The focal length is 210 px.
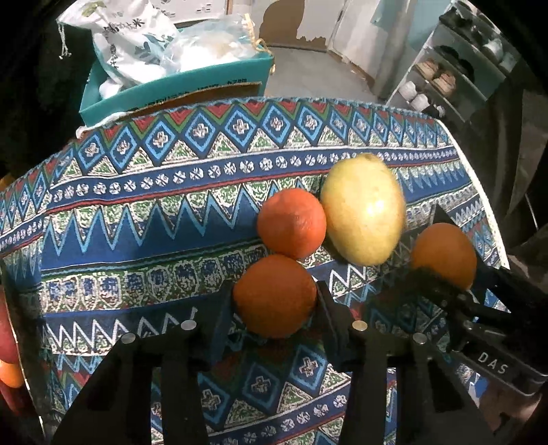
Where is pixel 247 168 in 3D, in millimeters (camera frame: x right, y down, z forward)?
(-21, -53, 170)

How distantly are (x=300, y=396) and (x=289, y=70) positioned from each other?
4.341ft

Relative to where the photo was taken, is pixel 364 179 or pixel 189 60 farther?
pixel 189 60

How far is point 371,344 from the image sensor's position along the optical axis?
0.062 meters

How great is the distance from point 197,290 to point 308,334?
0.084 m

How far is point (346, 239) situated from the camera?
0.133 metres

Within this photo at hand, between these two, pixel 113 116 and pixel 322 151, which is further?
pixel 113 116

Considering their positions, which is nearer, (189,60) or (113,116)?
(113,116)

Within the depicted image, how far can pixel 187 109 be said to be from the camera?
0.162 meters

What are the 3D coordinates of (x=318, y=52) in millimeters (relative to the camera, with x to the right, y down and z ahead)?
(355, -1376, 1157)

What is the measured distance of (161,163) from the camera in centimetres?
14.9

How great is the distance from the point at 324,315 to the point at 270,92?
971 millimetres

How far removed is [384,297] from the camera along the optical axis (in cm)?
16.2

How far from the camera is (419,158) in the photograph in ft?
0.784

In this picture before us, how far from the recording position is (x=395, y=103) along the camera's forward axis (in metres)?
0.787

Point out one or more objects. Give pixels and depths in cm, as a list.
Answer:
- box [178, 91]: 25.9 cm
- reddish-orange tangerine [292, 223]: 11.7 cm
- yellow-green mango [365, 211]: 12.4 cm
- tablecloth [144, 219]: 13.3 cm
- orange [275, 296]: 9.6 cm

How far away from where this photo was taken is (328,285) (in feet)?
0.513

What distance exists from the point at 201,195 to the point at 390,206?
0.452ft
